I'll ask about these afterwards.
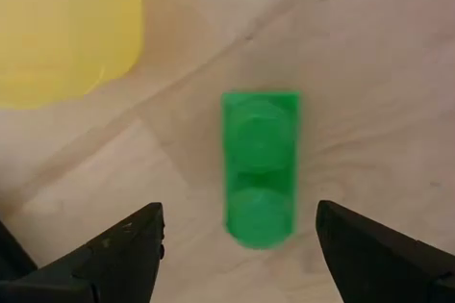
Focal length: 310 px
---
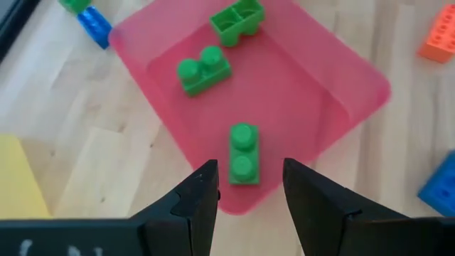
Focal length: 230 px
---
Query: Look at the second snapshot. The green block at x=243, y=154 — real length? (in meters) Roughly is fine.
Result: 0.06
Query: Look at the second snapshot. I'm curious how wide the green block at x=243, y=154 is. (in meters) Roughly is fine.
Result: 0.03
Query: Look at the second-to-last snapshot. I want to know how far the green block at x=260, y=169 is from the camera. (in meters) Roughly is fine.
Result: 0.11
